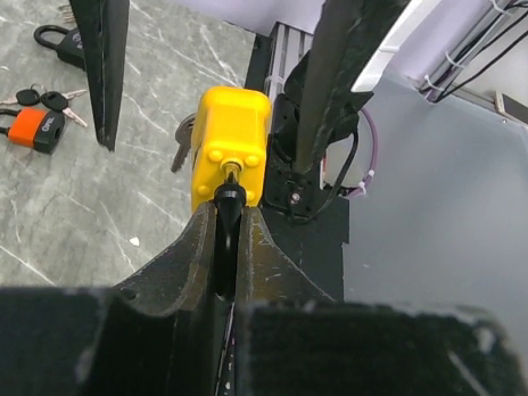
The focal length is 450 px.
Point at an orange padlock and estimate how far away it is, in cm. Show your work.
Position in the image: (38, 130)
Edge pixels: (17, 144), (29, 108)
Apparent size = √((29 - 17)² + (144 - 108)²) = 38 px
Actual size ≈ 3.9 cm
Distance = focal length × actual size / apparent size = 450 × 3.9 / 38 = 46.2 cm
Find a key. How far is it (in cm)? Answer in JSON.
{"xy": [55, 101], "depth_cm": 49.7}
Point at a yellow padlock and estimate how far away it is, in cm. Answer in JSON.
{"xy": [232, 116], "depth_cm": 15.9}
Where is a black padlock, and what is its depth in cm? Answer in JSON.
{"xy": [69, 51], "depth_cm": 53.2}
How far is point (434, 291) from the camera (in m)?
0.526
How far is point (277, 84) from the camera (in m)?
0.664
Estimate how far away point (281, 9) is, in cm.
75.8
